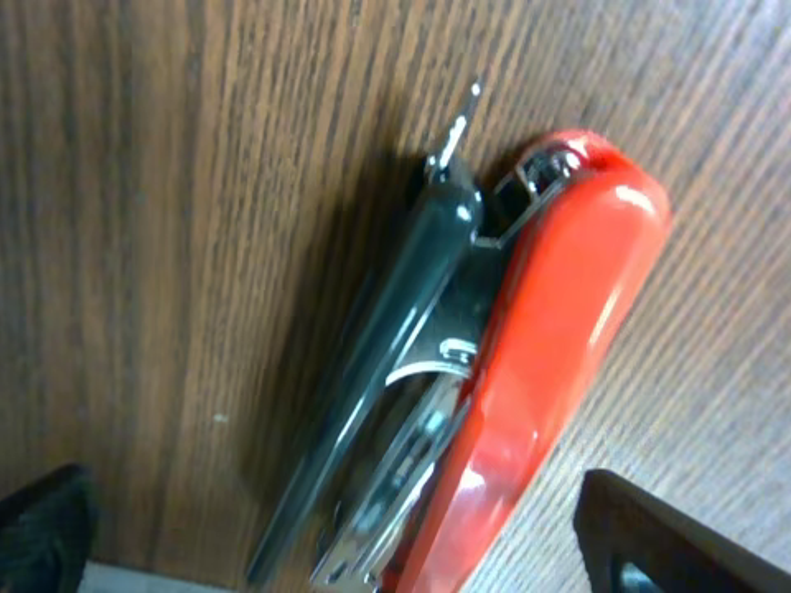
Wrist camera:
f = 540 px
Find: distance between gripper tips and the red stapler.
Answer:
4 cm in a straight line.
